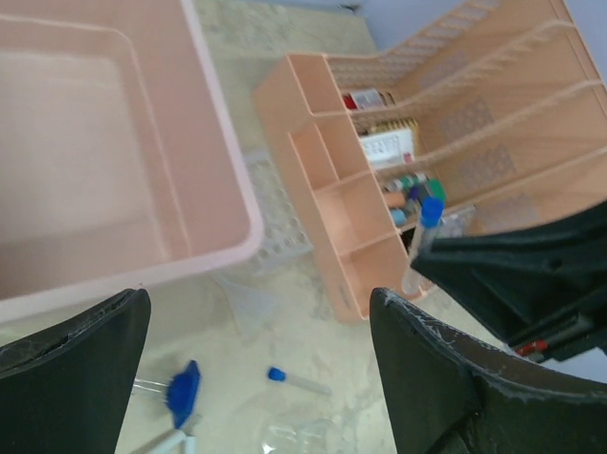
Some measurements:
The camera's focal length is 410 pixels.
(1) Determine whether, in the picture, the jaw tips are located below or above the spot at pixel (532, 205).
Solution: below
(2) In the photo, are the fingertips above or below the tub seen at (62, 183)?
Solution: below
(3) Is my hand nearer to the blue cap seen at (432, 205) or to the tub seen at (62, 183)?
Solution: blue cap
